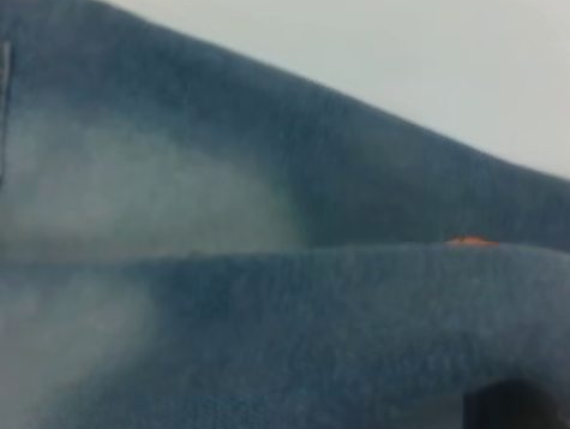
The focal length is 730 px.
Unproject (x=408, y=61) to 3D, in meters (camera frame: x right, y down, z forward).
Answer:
(0.058, -0.072, 0.348)

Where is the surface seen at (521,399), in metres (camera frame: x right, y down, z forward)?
(0.036, 0.028, 0.112)

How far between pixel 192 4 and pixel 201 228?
0.124m

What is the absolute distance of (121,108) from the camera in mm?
316

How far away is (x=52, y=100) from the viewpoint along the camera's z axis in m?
0.318

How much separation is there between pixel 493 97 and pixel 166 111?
14.9 cm

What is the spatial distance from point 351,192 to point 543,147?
0.093 metres

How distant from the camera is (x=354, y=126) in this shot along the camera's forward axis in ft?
1.028

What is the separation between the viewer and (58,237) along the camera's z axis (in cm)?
30.2

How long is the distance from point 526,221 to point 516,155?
40mm

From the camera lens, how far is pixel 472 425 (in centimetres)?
12.2

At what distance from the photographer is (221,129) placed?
31.2 centimetres

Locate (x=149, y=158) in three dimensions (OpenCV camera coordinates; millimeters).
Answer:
(-58, -24, 310)

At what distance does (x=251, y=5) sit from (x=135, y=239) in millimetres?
135

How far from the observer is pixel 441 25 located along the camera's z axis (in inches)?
14.05

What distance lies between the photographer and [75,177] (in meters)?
0.309

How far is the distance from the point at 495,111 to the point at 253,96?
0.111 metres

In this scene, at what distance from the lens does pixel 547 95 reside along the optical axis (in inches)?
13.43
